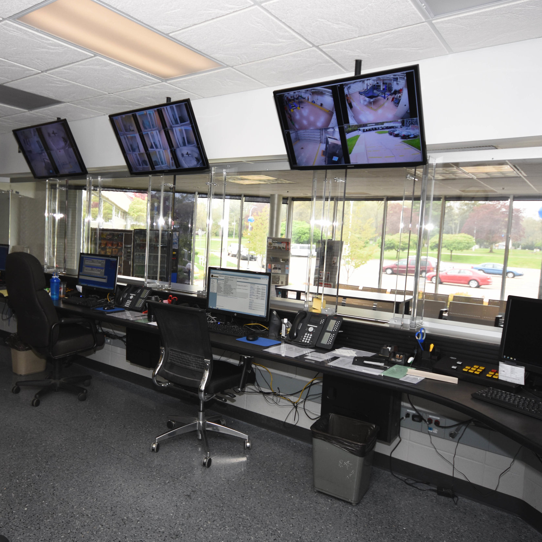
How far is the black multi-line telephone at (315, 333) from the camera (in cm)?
321.5
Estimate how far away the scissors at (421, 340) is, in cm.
281.6
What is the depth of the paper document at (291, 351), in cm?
302.5
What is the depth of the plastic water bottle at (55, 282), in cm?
485.5
